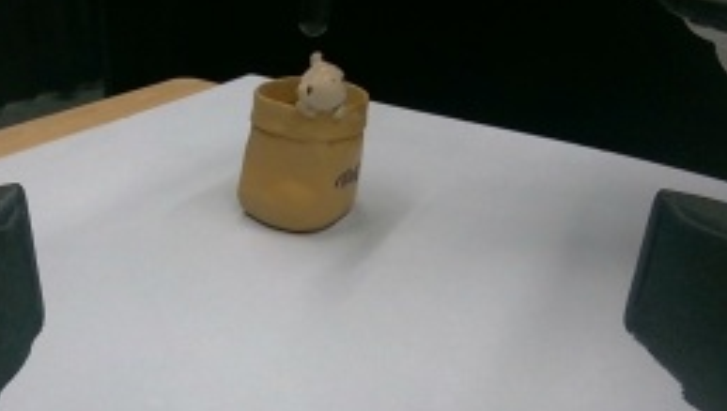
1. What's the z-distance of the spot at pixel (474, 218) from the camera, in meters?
Around 0.427m
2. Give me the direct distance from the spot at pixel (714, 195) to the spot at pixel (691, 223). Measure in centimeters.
Around 50.5cm
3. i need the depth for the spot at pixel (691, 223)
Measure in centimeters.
Around 8.5cm
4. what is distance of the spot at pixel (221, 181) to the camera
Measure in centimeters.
Around 43.1cm
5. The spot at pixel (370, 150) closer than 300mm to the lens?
Nope
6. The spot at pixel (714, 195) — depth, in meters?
Around 0.530m
